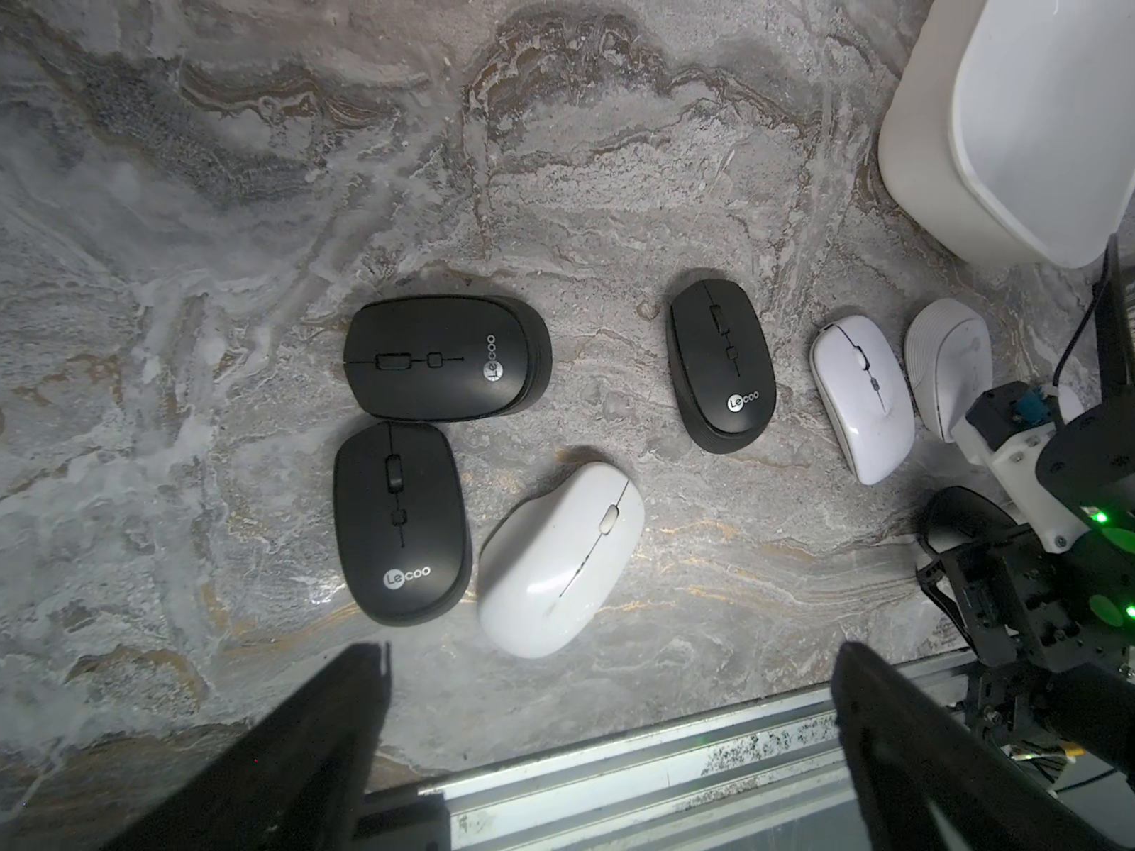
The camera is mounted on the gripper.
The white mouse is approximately 2.7 inches in width.
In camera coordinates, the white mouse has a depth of 9.7 inches.
